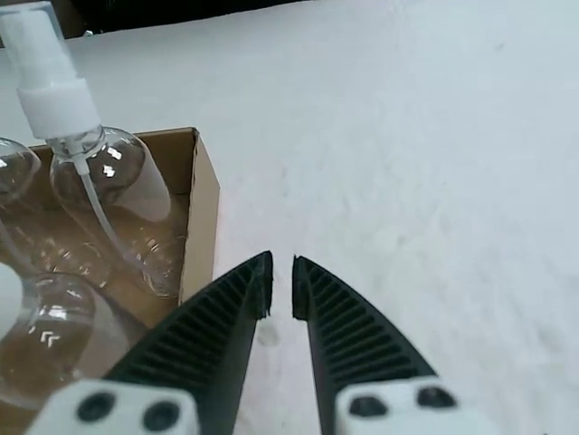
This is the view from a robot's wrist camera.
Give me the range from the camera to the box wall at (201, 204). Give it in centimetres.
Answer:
About 24.9 centimetres.
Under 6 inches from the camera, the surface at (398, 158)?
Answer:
No.
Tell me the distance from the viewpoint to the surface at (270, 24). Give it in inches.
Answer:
Around 18.8 inches.
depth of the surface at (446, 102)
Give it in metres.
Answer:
Roughly 0.353 metres.
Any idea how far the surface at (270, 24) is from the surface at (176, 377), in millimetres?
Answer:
Close to 469 millimetres.
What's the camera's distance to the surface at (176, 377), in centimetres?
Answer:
The depth is 8.6 centimetres.
